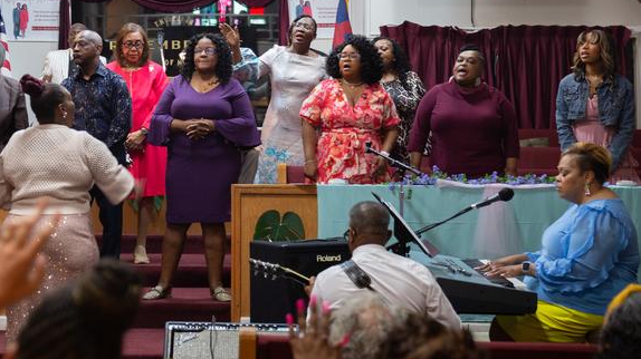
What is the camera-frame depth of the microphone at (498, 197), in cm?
494.1
